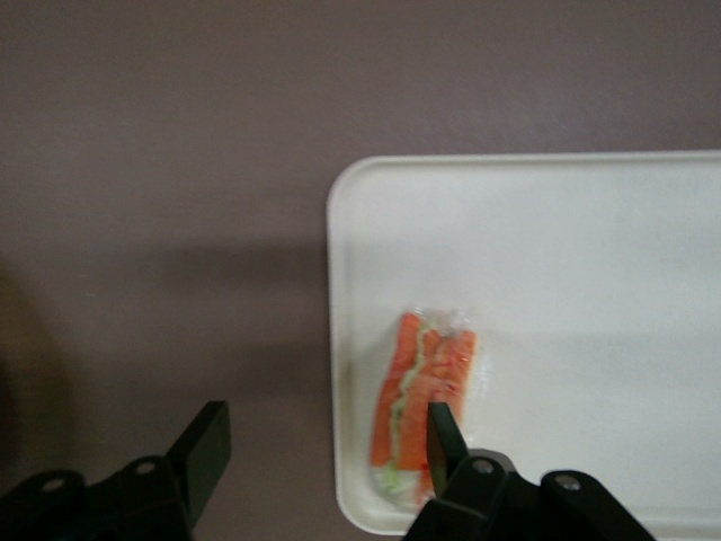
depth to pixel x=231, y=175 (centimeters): 28.8
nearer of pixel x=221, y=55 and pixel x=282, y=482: pixel x=221, y=55
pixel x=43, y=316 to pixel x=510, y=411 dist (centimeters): 34.1
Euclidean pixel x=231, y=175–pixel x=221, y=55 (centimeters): 7.4
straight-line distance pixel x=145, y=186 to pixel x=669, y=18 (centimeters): 34.1
